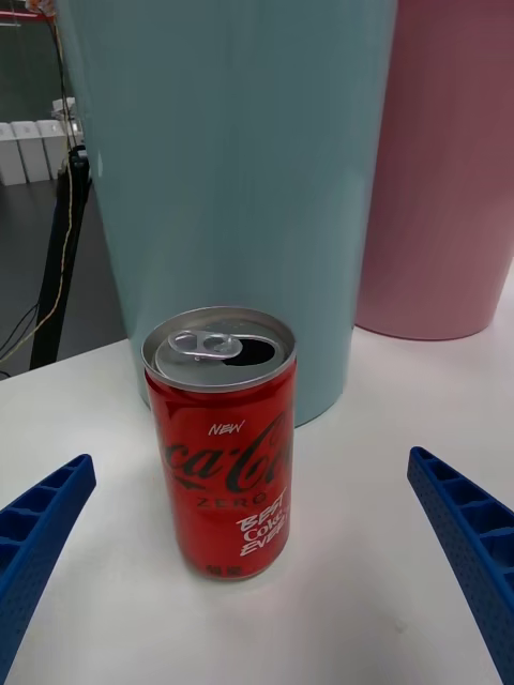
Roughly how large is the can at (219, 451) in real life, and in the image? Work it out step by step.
Real size ≈ 10.9 cm
Endpoints: (219, 307), (219, 577)
Size in pixels = 577 − 307 = 270 px
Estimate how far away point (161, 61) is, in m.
0.149
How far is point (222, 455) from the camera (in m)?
0.136
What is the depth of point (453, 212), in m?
0.282
